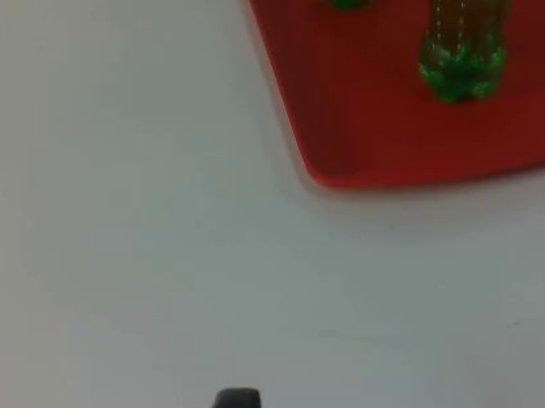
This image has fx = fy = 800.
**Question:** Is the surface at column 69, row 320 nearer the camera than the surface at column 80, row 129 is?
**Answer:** yep

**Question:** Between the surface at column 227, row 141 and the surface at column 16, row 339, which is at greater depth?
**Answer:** the surface at column 227, row 141

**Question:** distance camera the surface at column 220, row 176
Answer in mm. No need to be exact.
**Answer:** 547 mm

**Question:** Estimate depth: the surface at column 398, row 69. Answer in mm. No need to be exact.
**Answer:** 602 mm

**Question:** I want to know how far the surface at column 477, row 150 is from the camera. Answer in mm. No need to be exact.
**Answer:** 541 mm

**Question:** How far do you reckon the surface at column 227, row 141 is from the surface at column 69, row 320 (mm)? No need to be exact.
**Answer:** 170 mm

